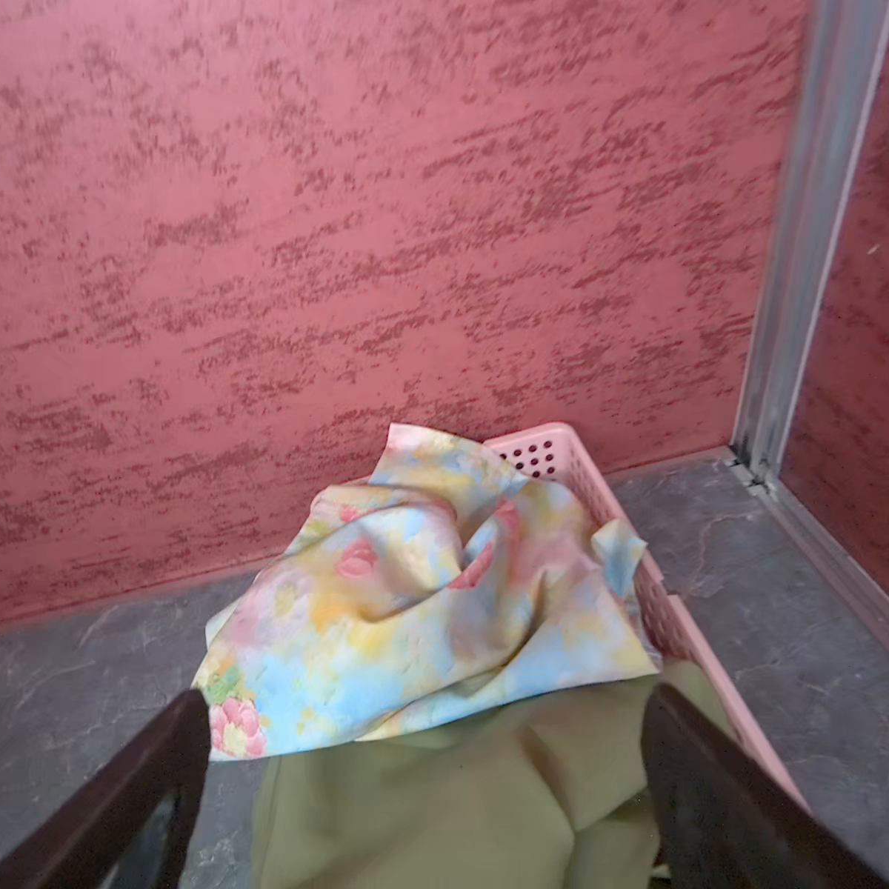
1. A curtain is raised over the photo from its bottom edge. Which of the crumpled floral skirt at [424, 608] or the olive-green skirt at [448, 801] gets covered first? Answer in JSON.
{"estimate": "the olive-green skirt"}
2. Which of the olive-green skirt at [448, 801] or the crumpled floral skirt at [424, 608] sits with a smaller gap to the image's upper border? Answer in JSON.
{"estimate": "the crumpled floral skirt"}
